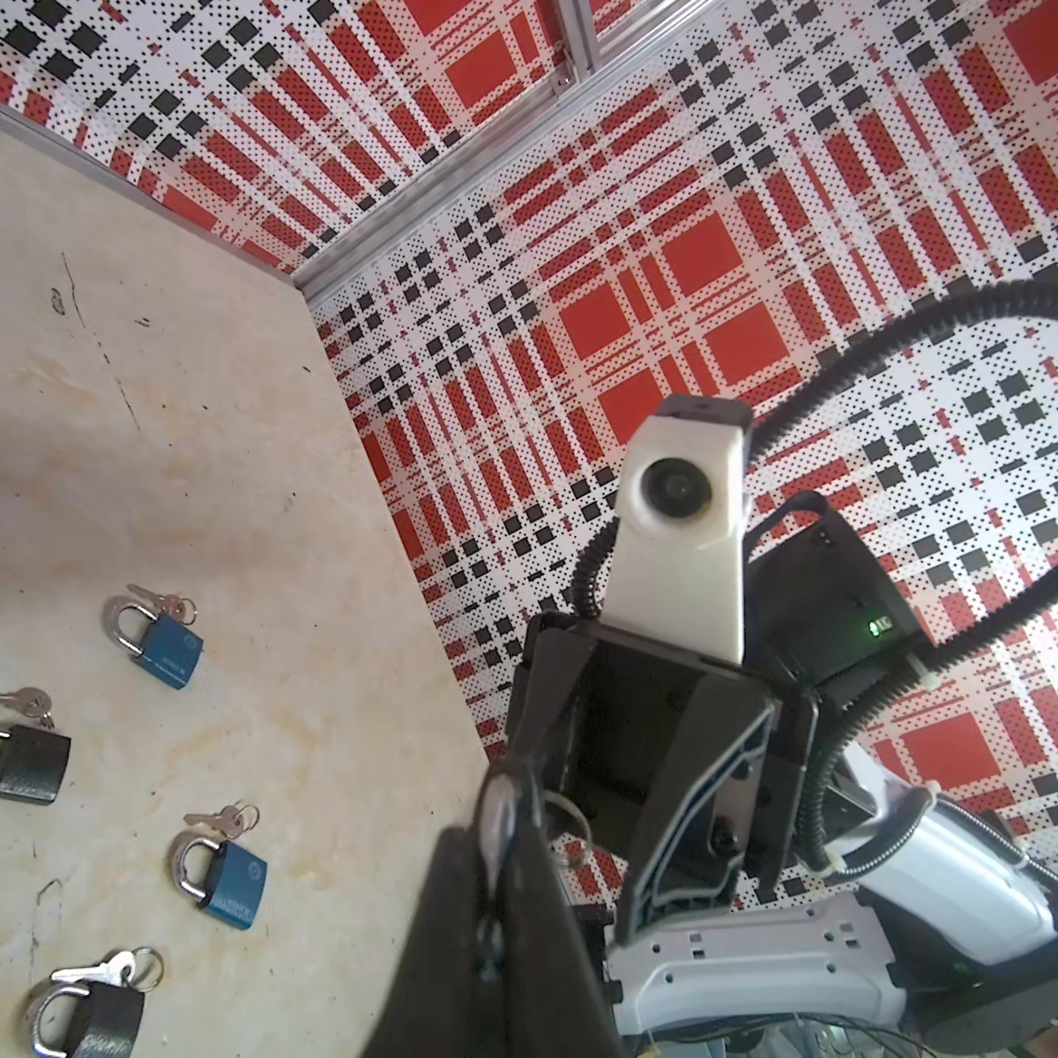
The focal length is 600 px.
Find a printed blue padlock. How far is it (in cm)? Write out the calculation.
Pixel: (168, 651)
Edges: (117, 596), (191, 673)
Size in pixels = sqrt((191 - 117)**2 + (673 - 596)**2) = 107 px
Actual size ~ 6.6 cm
Depth = focal length * actual size / size in pixels = 600 * 6.6 / 107 = 37.0 cm
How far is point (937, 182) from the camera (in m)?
0.631
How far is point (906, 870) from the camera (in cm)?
32.2
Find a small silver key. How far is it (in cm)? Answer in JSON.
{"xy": [27, 699], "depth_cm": 31.8}
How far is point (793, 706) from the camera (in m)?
0.199
